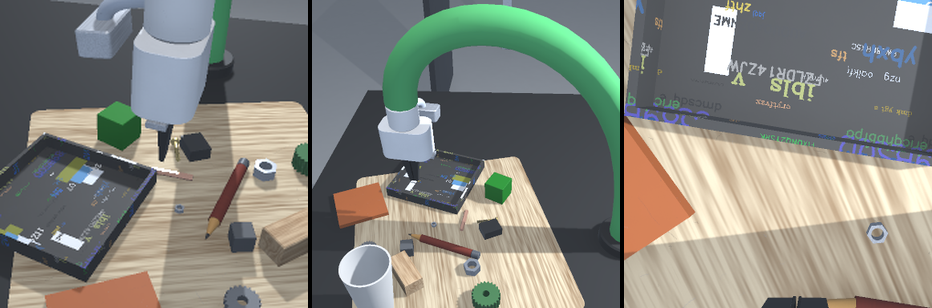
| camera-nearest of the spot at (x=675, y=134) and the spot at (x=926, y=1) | the spot at (x=926, y=1) |
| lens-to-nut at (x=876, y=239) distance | 0.20 meters |
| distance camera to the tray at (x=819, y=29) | 0.19 meters |
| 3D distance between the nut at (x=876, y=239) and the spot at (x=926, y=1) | 0.12 meters |
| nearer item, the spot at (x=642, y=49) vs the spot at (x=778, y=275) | the spot at (x=642, y=49) |
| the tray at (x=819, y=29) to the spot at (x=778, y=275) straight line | 0.13 meters |
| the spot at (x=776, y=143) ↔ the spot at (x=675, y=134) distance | 0.05 meters |
